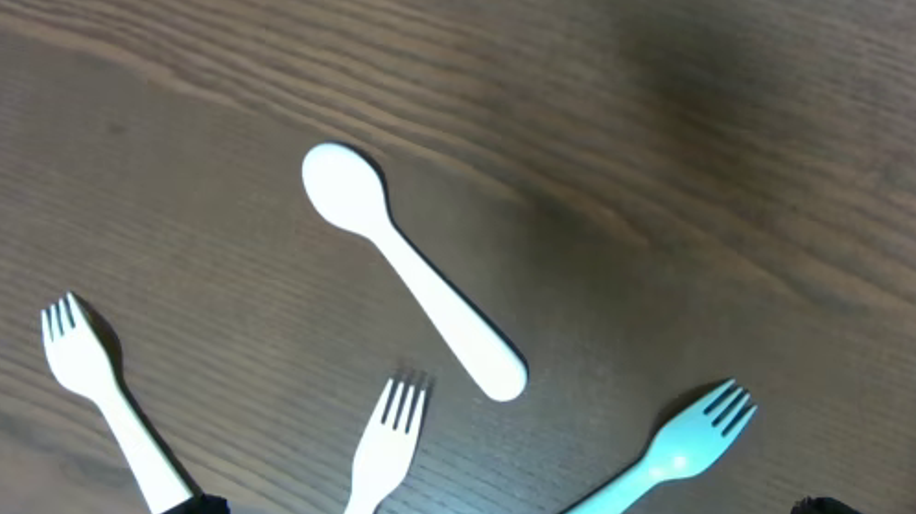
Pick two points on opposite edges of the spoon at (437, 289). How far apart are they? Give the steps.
Real size: about 15.8 cm
Endpoints: (309, 150), (524, 384)
Size in pixels = sqrt((524 - 309)^2 + (384 - 150)^2) = 318 px
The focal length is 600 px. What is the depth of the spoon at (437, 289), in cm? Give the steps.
Depth = focal length * real size / size in pixels = 600 * 15.8 / 318 = 29.8 cm
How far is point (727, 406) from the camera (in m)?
0.271
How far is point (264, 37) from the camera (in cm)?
31.4
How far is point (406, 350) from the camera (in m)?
0.288
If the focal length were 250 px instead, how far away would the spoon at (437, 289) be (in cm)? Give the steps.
Depth = focal length * real size / size in pixels = 250 * 15.8 / 318 = 12.4 cm
